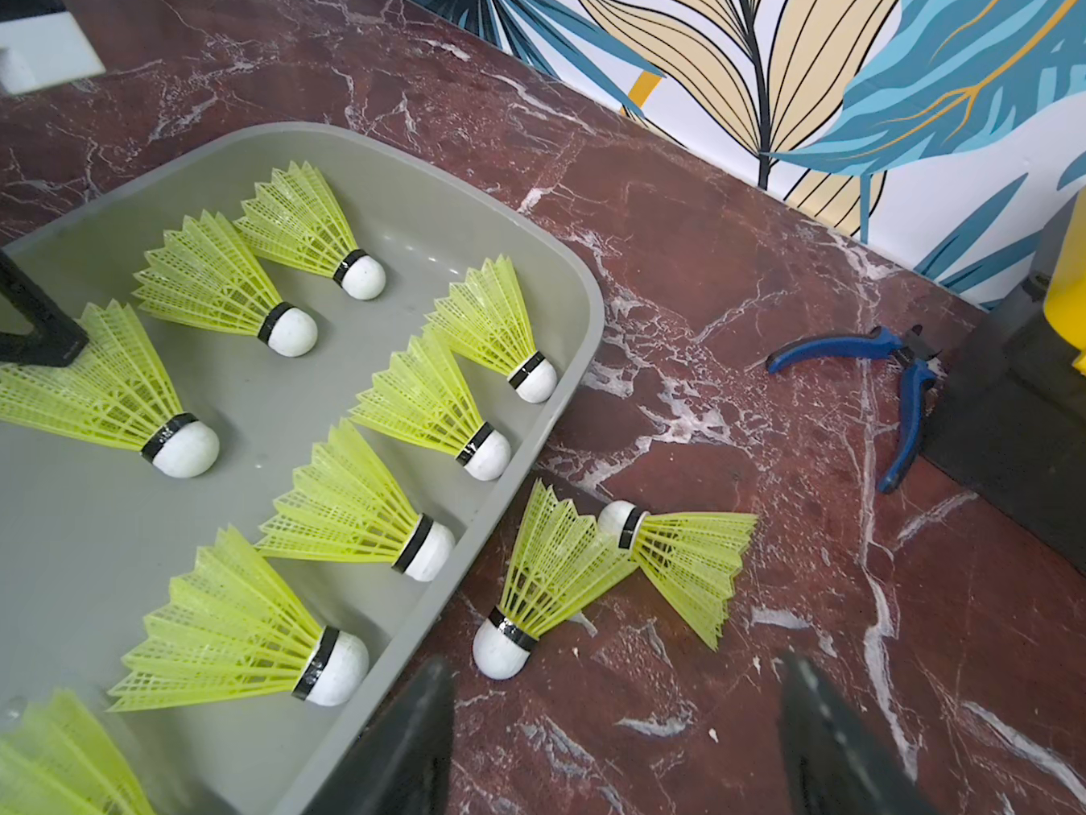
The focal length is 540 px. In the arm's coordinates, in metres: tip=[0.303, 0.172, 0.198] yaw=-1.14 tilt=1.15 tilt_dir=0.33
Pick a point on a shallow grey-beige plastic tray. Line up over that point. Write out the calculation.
Shallow grey-beige plastic tray: pixel (24, 536)
Spot straight below the gripper: (524, 776)
Gap right in the image: about -0.235 m
Gap up in the image: about 0.078 m
Image right, in the arm's axes = (cos(yaw), sin(yaw)) = (cos(-1.14), sin(-1.14)) = (0.418, -0.909)
Image up, in the arm's axes = (-sin(yaw), cos(yaw)) = (0.909, 0.418)
Move = gap right * image right + gap up * image up = -0.235 * (0.418, -0.909) + 0.078 * (0.909, 0.418) = (-0.027, 0.246) m
Goal = tip + move = (0.303, 0.172) + (-0.027, 0.246) = (0.276, 0.418) m
Length of the move = sqrt((-0.027)^2 + 0.246^2) = 0.247 m
Lined up already (within 0.02 m)? 0.247 >= 0.02, so no
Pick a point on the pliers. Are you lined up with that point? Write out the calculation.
Pliers: pixel (877, 345)
Spot straight below the gripper: (524, 776)
Gap right in the image: about 0.232 m
Gap up in the image: about 0.252 m
Image right, in the arm's axes = (cos(yaw), sin(yaw)) = (cos(-1.14), sin(-1.14)) = (0.418, -0.909)
Image up, in the arm's axes = (-sin(yaw), cos(yaw)) = (0.909, 0.418)
Move = gap right * image right + gap up * image up = 0.232 * (0.418, -0.909) + 0.252 * (0.909, 0.418) = (0.326, -0.106) m
Goal = tip + move = (0.303, 0.172) + (0.326, -0.106) = (0.629, 0.066) m
Length of the move = sqrt(0.326^2 + (-0.106)^2) = 0.343 m
Lined up (within 0.02 m)? 0.343 >= 0.02, so no
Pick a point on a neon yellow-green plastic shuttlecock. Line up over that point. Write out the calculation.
Neon yellow-green plastic shuttlecock: pixel (292, 221)
Spot straight below the gripper: (524, 776)
Gap right in the image: about -0.169 m
Gap up in the image: about 0.245 m
Image right, in the arm's axes = (cos(yaw), sin(yaw)) = (cos(-1.14), sin(-1.14)) = (0.418, -0.909)
Image up, in the arm's axes = (-sin(yaw), cos(yaw)) = (0.909, 0.418)
Move = gap right * image right + gap up * image up = -0.169 * (0.418, -0.909) + 0.245 * (0.909, 0.418) = (0.152, 0.256) m
Goal = tip + move = (0.303, 0.172) + (0.152, 0.256) = (0.455, 0.428) m
Length of the move = sqrt(0.152^2 + 0.256^2) = 0.298 m
Lined up already (within 0.02 m)? 0.298 >= 0.02, so no
